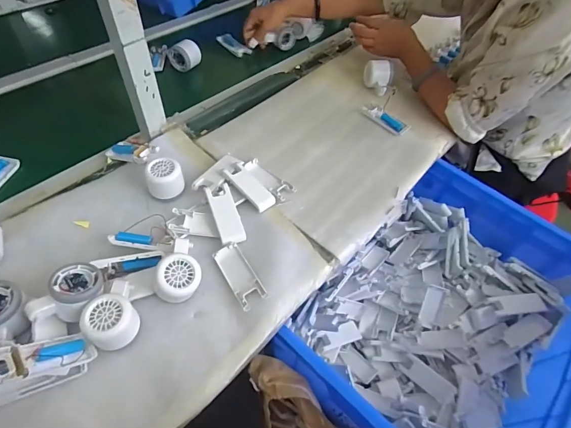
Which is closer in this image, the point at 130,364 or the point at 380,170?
the point at 130,364

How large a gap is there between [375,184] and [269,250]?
23.8 cm

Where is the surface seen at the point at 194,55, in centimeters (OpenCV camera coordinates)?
(-21.0, -36.5, 80.4)

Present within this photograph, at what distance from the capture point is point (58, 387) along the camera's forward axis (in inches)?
15.76

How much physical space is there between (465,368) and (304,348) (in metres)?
0.327

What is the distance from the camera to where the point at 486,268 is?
73.7 cm

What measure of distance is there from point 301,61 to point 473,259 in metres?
0.617

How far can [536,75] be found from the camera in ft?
1.966

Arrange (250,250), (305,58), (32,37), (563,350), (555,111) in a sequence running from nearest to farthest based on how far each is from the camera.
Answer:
(250,250), (563,350), (555,111), (305,58), (32,37)

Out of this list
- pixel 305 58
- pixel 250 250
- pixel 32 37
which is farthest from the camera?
pixel 32 37

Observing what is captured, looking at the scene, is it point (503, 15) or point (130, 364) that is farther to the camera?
point (503, 15)

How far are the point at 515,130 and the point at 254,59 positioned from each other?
63.2 centimetres

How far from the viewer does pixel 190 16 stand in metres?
1.003

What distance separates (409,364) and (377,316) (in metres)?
0.107

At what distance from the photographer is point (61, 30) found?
1.050m

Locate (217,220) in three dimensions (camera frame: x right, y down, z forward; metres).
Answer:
(-0.105, 0.010, 0.539)

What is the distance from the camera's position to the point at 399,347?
0.673 meters

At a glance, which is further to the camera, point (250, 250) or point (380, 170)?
point (380, 170)

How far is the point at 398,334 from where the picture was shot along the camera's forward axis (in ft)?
2.273

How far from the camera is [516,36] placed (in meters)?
0.587

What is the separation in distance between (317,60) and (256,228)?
54.6 cm

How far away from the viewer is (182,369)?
0.427 meters

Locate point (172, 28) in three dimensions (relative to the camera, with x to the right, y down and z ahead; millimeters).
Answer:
(-316, -519, 978)
